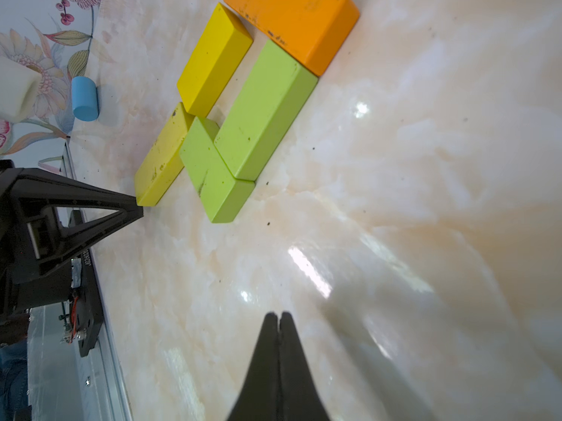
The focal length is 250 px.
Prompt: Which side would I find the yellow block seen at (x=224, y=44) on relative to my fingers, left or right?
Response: left

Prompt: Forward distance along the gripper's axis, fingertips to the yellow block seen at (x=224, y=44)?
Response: 10.3 cm

